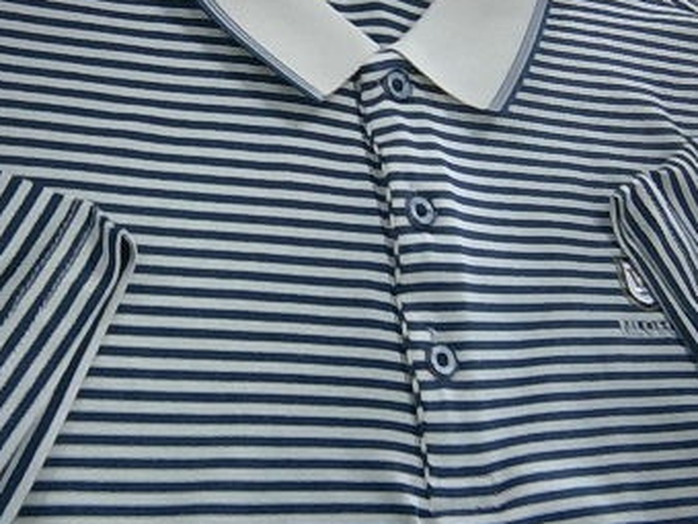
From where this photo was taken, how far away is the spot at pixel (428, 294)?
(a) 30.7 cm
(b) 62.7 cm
(a) 30.7 cm
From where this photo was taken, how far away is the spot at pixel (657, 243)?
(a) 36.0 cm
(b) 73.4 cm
(a) 36.0 cm
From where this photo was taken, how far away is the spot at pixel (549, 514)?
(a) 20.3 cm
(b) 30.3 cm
(b) 30.3 cm
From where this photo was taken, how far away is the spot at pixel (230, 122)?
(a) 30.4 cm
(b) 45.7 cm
(a) 30.4 cm
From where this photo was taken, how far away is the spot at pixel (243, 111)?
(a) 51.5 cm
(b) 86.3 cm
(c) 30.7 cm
(c) 30.7 cm
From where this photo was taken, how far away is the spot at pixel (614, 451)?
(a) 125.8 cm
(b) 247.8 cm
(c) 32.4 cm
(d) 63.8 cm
(c) 32.4 cm
